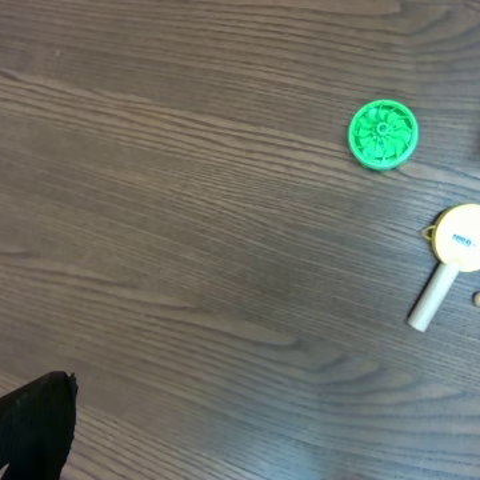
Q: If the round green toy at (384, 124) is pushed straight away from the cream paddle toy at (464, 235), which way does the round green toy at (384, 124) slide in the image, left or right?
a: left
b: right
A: a
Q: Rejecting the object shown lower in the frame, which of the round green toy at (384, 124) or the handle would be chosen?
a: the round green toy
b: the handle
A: a
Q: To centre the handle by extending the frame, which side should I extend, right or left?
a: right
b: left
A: a
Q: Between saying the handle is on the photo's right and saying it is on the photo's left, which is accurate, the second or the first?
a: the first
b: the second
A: a
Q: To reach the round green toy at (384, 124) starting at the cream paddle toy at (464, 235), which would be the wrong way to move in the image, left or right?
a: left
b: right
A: b
